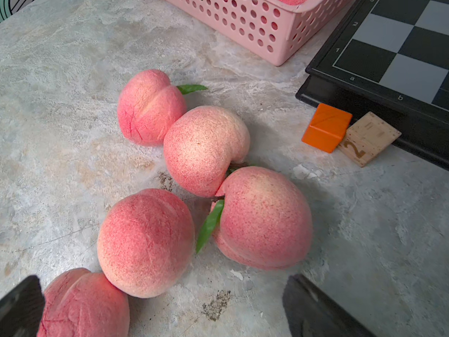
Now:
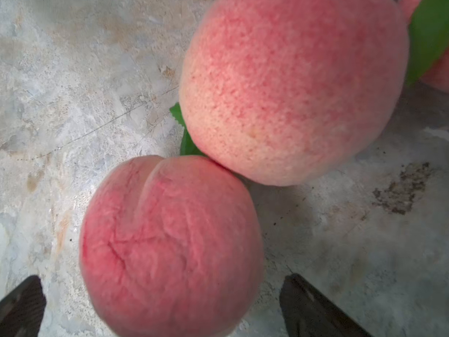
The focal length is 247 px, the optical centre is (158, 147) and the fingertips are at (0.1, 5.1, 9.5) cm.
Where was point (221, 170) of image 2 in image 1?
[109, 286]
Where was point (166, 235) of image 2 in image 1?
[68, 319]
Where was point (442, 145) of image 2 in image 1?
[237, 281]
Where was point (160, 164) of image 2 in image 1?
[80, 279]
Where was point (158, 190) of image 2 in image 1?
[71, 295]
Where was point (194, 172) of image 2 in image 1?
[92, 287]
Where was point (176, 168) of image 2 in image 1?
[85, 283]
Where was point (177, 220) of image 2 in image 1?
[75, 312]
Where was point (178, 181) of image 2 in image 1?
[82, 291]
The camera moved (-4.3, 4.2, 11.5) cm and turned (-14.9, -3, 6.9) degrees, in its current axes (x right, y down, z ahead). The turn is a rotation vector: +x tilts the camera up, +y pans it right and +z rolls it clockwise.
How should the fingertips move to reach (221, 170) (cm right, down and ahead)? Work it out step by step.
Match in image 1: (109, 286)
Lens distortion: small
Without the rotation = (109, 286) rotated by (14.9, 3, -6.9) degrees = (138, 214)
Parallax in x = 138 - 221 = -83 px
Pixels from centre = 138 - 158 = -20 px
Depth = (focal length * move right - pixels from centre * move ahead) / parallax = (247 * (-4.3) - (-20) * 11.5) / (-83) = (-1062.1 - (-230)) / (-83) = -832.1 / (-83) = 10.0 cm
Right of the camera = (x - centre x) * depth / focal length = (221 - 158) * 10.0 / 247 = 2.6 cm
Down from the camera = (y - centre y) * depth / focal length = (170 - 147) * 10.0 / 247 = 0.9 cm
From the fingertips = (right, down, depth) - fingertips = (2.6, 0.9, 10.0) - (0.1, 5.1, 9.5) = (2.5, -4.2, 0.5) cm
If I closed now, would that point be between the fingertips? no
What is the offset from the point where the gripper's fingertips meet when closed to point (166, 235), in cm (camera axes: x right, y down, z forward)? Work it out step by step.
Match in image 1: (68, 319)
Lens distortion: small, but non-square pixels can throw off triangulation
Estimated depth: about 7.3 cm
Right of the camera: about 0.2 cm
Down from the camera: about 2.4 cm
From the fingertips = (right, down, depth) - fingertips = (0.2, 2.4, 7.3) - (0.1, 5.1, 9.5) = (0.1, -2.7, -2.2) cm
If I closed now, would that point be between the fingertips? no
